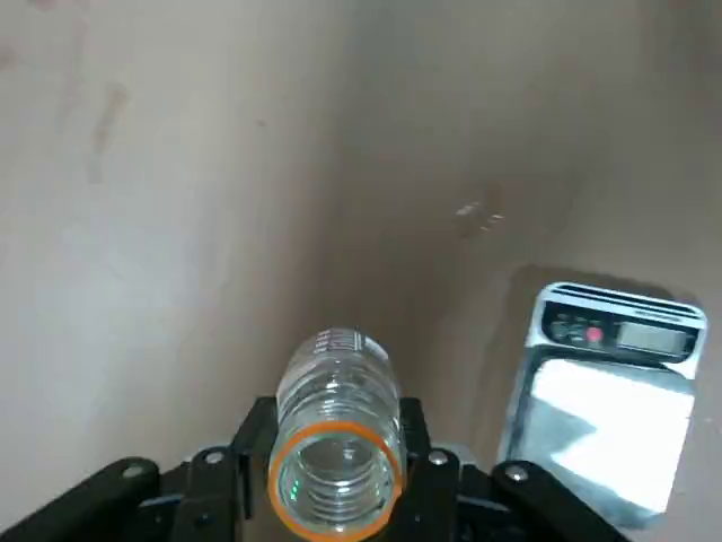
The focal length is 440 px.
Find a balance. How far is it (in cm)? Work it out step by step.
Position in the image: (600, 407)
Endpoints: (516, 381), (687, 424)
Size in the image = √((687 - 516)² + (424 - 381)²) = 176 px
Physical size ≈ 14.5 cm
Distance from the camera = focal length × physical size / size in the image = 440 × 14.5 / 176 = 36.2 cm
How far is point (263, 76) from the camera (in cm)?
33.3
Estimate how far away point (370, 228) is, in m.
0.353
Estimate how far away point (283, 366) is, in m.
0.363
